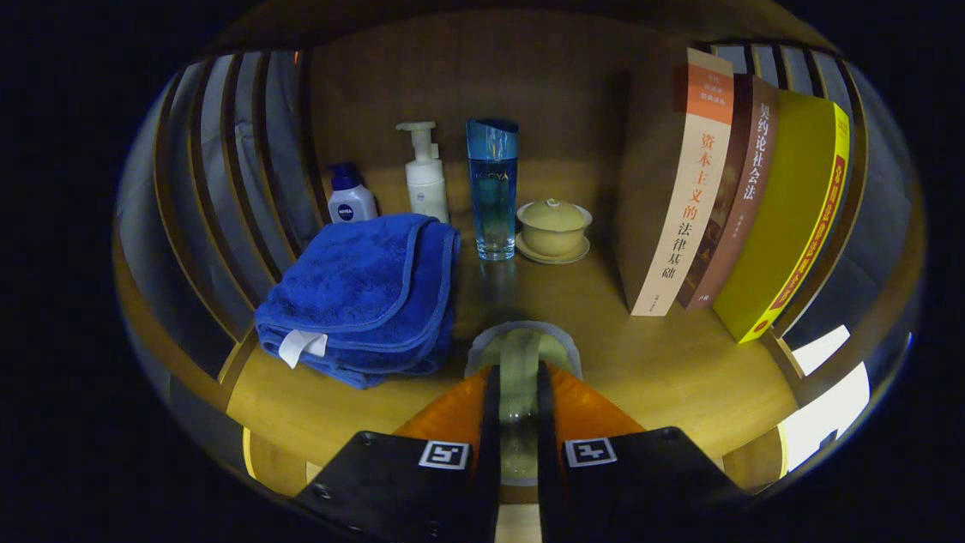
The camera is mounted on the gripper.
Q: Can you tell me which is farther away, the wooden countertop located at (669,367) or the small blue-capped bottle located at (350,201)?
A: The small blue-capped bottle.
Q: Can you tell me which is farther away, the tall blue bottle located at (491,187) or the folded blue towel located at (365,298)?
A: The tall blue bottle.
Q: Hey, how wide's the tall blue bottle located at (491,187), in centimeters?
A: About 5.0cm.
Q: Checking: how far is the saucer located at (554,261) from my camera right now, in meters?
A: About 0.332m.
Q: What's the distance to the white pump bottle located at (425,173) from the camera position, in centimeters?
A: About 31.1cm.
